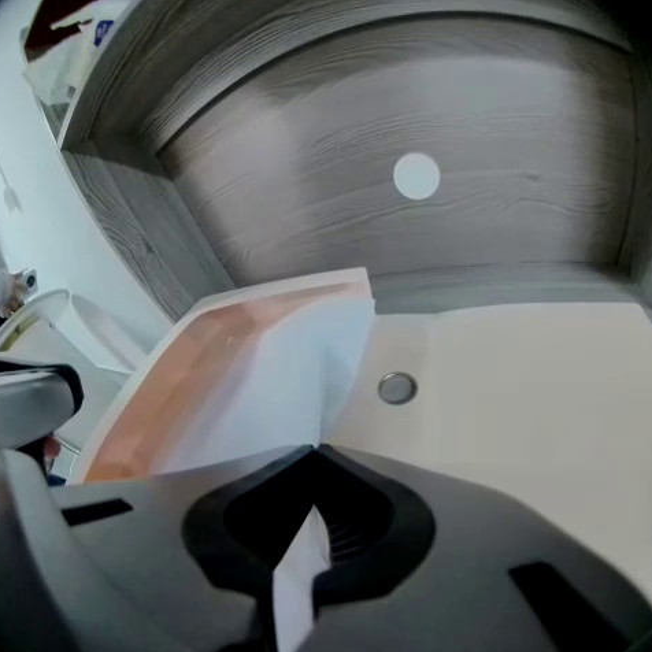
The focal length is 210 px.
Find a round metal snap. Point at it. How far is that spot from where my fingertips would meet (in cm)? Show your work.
Where the fingertips would meet: pixel (306, 444), depth ≈ 10.7 cm
Round metal snap: pixel (396, 388), depth ≈ 14.7 cm
Forward = object depth - fingertip depth = 14.7 - 10.7 = 4.0 cm
Right of the fingertips ≈ 6.4 cm
Down from the fingertips ≈ -2.2 cm
Straight-line distance = √(forward² + right² + down²) = √(4.0² + 6.4² + (-2.2)²) = 7.9 cm
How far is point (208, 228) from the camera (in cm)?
27.1
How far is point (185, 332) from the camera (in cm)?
20.2
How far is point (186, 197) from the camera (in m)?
0.23
